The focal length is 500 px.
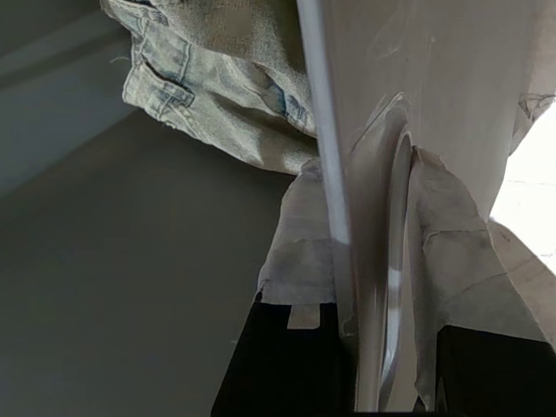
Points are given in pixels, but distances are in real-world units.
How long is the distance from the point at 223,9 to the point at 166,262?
0.158m

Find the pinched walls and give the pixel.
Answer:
(434, 11)

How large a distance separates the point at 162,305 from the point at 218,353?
0.049m

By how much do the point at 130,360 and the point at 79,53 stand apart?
241 millimetres

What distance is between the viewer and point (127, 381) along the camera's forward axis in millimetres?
259

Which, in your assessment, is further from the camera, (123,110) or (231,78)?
(123,110)

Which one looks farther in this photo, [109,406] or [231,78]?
[231,78]

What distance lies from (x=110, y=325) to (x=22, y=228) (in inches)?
4.47

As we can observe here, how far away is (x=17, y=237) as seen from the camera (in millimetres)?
345

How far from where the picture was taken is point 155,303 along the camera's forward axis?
0.983ft

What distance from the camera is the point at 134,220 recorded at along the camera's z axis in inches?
14.12

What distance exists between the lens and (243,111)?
0.362 m

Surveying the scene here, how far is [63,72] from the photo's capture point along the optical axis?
1.256 feet

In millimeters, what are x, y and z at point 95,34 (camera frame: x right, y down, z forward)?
(-140, -134, 393)

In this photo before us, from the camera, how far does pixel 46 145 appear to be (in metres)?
0.385

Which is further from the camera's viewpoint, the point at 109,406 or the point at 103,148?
the point at 103,148

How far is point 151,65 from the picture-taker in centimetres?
39.2

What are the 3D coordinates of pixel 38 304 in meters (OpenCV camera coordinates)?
(-0.137, 0.055, 0.301)

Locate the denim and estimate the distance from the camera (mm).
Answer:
(216, 42), 270 mm
